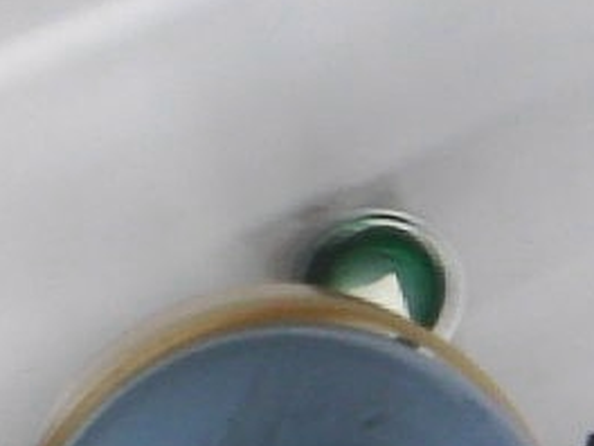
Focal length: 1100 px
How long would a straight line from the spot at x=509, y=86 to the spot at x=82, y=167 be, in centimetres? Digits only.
9.8
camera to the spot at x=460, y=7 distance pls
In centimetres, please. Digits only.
25.5
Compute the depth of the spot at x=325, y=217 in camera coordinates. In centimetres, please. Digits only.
24.8
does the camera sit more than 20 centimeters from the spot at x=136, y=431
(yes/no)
No.
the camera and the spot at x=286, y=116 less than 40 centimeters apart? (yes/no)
Yes.
